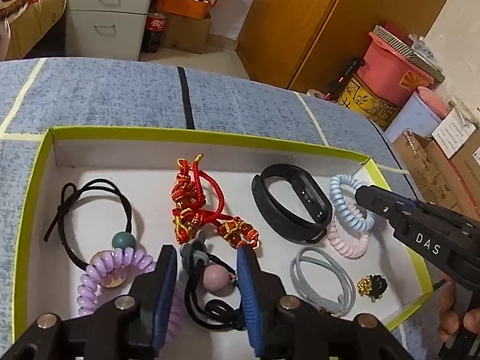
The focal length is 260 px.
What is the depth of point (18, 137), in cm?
15.7
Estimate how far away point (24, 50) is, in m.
0.649
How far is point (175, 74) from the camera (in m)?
0.258
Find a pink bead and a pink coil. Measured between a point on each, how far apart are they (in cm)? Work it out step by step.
Pink bead: at (215, 277), depth ≈ 12.9 cm
Pink coil: at (348, 250), depth ≈ 17.6 cm
Offset in the image plane ≈ 10.4 cm
Depth offset = 17.6 - 12.9 = 4.7 cm
Straight-line distance = √(offset in the image plane² + depth offset²) = √(10.4² + 4.7²) = 11.4 cm
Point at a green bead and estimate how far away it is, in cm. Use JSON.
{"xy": [123, 240], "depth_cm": 12.7}
